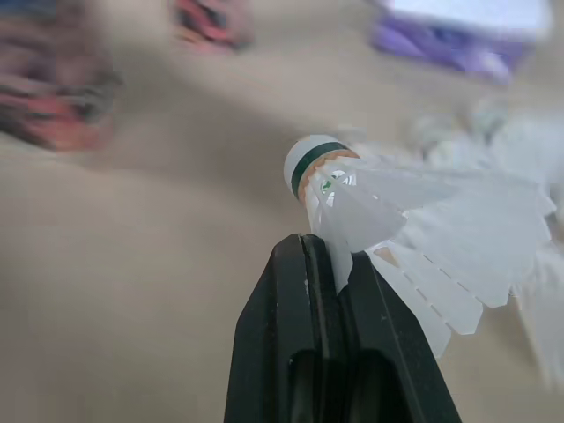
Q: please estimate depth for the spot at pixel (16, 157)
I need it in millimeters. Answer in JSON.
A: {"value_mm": 219}
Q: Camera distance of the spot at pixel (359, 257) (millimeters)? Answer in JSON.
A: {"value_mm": 74}
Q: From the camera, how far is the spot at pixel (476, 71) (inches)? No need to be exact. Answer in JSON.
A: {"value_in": 11}
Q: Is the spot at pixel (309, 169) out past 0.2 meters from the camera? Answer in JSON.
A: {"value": false}
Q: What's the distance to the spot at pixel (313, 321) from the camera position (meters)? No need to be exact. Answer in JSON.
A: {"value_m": 0.06}
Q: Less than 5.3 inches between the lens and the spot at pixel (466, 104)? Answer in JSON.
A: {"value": false}
